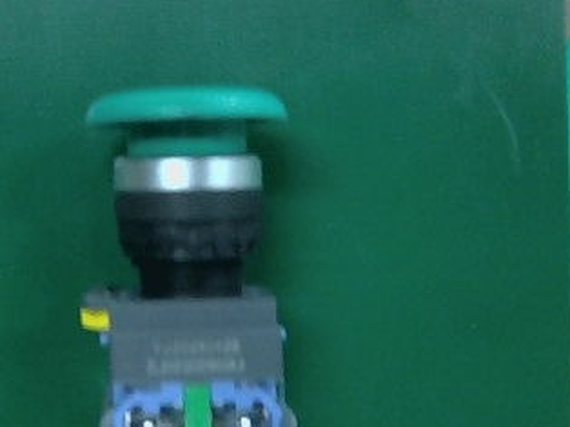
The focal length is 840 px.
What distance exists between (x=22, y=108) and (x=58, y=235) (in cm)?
2.7

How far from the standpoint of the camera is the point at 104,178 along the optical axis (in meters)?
0.17

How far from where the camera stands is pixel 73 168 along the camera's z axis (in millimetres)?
171

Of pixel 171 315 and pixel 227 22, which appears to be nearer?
pixel 171 315

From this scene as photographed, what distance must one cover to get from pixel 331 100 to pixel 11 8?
0.222ft

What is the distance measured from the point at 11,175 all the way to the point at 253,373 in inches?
2.56

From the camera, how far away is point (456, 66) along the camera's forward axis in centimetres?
18.2

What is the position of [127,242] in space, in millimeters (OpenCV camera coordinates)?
(-29, 5, 155)

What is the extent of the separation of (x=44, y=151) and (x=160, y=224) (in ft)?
0.12

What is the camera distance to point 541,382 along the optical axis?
7.24 inches

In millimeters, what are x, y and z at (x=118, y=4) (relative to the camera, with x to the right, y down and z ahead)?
(-34, -42, 172)

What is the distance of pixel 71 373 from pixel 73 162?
0.04 meters

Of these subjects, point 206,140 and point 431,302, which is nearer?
point 206,140

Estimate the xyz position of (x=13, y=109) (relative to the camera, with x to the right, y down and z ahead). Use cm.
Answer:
(-5.5, -2.1, 16.9)

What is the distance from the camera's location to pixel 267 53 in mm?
176

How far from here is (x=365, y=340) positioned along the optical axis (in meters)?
0.18

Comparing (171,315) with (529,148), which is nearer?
(171,315)

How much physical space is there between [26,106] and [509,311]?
0.11m

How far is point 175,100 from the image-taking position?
6.09 inches

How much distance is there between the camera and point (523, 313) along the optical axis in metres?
0.18

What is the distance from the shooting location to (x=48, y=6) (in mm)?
170
